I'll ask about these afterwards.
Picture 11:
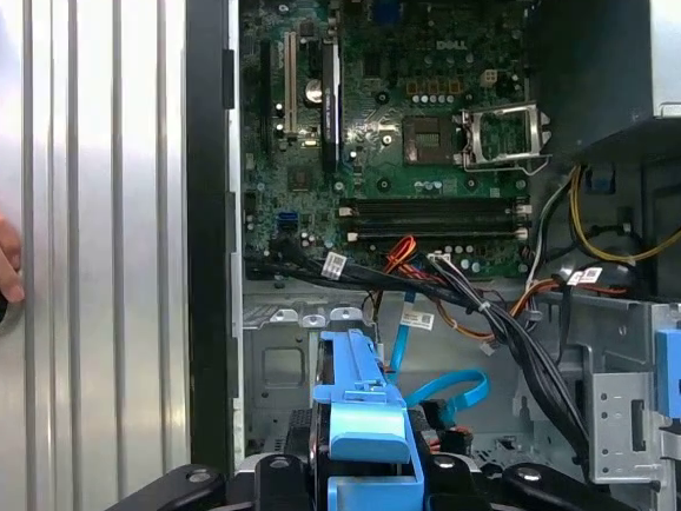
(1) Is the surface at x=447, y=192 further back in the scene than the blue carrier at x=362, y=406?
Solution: yes
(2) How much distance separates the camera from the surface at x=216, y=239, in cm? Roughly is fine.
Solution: 24
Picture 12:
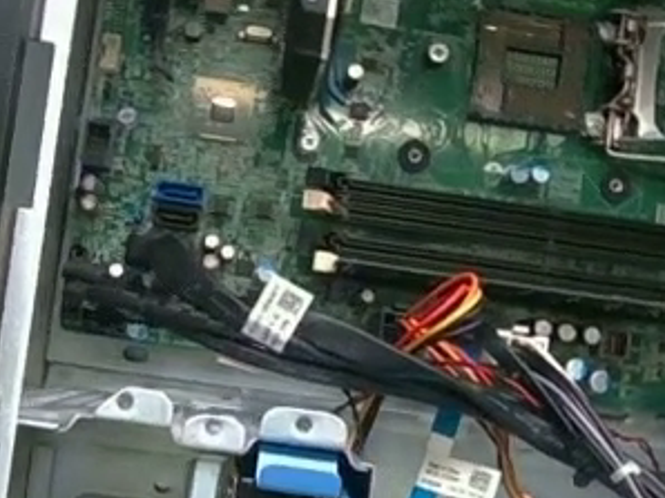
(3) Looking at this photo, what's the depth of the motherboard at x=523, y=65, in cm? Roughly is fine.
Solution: 34
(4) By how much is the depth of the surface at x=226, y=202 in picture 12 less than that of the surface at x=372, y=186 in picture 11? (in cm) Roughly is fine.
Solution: 8
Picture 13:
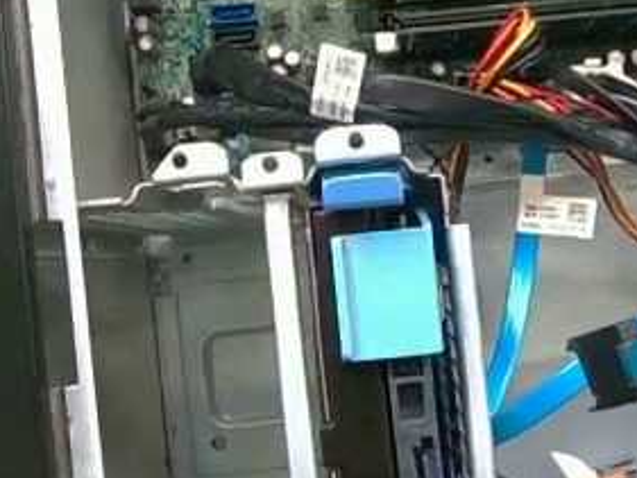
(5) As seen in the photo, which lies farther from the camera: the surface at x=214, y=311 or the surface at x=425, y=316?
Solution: surface at x=214, y=311
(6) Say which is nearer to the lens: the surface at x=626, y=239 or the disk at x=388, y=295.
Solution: disk at x=388, y=295
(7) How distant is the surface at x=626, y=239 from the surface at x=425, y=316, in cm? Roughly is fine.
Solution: 18
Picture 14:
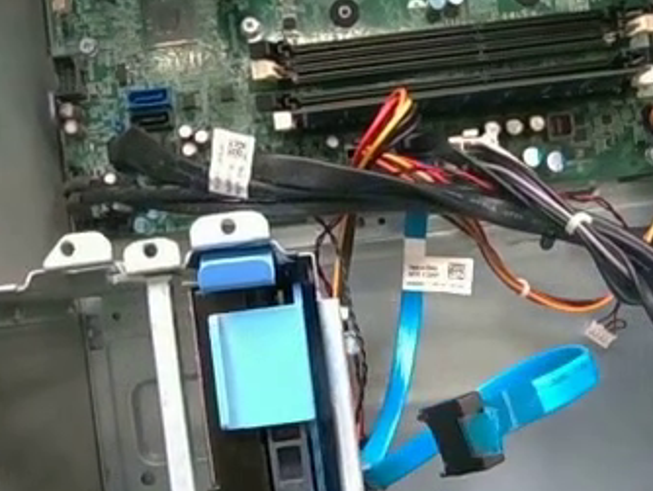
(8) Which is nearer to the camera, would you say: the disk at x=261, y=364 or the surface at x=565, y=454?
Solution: disk at x=261, y=364
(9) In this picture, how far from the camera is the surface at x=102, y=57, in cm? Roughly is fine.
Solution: 32
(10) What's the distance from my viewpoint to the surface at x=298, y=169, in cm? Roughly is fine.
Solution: 24
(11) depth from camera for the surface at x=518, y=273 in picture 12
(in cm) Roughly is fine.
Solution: 32
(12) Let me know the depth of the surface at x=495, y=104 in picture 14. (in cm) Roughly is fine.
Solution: 31
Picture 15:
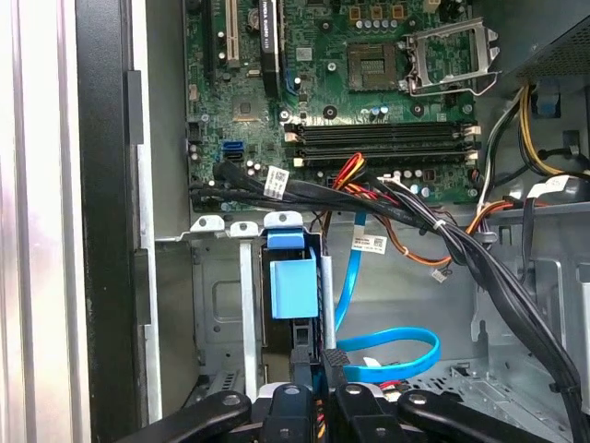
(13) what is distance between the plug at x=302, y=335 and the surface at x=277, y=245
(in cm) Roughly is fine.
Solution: 4
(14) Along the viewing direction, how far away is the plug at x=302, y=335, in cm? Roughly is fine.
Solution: 17
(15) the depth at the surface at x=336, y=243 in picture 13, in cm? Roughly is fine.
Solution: 18
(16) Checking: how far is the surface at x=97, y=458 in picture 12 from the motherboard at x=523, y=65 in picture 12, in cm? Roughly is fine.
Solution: 21
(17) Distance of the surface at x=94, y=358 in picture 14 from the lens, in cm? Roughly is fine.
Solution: 32
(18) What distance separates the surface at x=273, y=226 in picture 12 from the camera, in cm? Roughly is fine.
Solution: 32
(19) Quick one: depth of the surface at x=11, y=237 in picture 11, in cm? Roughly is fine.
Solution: 39
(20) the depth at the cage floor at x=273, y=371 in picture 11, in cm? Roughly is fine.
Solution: 41
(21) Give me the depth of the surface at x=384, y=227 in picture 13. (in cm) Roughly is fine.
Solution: 19
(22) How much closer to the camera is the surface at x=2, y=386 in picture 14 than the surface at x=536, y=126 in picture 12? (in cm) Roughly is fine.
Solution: 10
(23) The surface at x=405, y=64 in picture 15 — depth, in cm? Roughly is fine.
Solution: 31
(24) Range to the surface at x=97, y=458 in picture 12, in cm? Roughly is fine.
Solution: 32
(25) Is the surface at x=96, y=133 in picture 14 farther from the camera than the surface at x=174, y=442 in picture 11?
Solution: no
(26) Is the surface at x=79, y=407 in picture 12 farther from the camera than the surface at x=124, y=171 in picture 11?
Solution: no
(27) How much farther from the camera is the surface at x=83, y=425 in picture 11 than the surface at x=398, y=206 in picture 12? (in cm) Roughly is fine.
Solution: 8
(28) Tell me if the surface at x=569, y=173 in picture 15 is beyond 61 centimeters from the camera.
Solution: no
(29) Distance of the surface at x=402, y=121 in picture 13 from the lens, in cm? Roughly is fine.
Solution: 26
